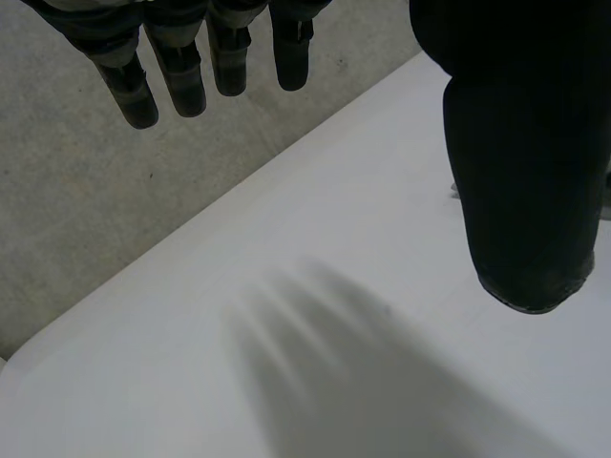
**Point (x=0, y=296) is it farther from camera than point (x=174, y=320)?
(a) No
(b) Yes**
b

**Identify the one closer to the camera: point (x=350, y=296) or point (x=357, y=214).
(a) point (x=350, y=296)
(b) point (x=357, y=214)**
a

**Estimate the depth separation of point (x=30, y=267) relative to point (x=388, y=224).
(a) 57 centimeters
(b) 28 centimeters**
b

